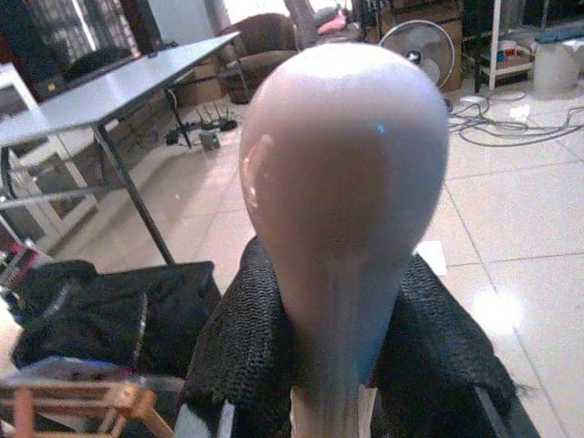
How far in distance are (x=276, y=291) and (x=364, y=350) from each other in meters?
0.018

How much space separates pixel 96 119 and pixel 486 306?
1.192 metres

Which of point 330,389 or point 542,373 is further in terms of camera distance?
point 542,373

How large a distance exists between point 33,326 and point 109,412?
49.7cm

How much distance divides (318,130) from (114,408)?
541 mm

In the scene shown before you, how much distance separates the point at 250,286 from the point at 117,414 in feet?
1.784

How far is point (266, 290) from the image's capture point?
0.065 metres

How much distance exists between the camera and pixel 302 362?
6.7 centimetres

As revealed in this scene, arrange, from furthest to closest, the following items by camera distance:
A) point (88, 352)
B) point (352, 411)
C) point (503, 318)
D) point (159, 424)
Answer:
1. point (503, 318)
2. point (88, 352)
3. point (159, 424)
4. point (352, 411)

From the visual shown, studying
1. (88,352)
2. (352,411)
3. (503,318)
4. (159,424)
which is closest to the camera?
(352,411)

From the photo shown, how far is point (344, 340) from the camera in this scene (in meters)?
0.060

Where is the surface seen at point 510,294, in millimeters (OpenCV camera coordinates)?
(602, 207, 1031)

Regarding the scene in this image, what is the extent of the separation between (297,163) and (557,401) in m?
1.006

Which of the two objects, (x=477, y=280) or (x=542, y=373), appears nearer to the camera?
(x=542, y=373)

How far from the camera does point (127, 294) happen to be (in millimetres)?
900

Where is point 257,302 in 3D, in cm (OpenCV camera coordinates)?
(-0.7, 1.4, 6.5)

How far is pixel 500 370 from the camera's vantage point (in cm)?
6.4

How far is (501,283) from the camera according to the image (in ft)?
3.500

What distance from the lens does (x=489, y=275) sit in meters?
1.102

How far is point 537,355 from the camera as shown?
879 mm

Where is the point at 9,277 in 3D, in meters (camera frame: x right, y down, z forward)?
(-0.840, 0.170, 1.084)

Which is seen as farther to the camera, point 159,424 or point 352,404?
point 159,424

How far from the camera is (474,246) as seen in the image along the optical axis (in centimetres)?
121.0
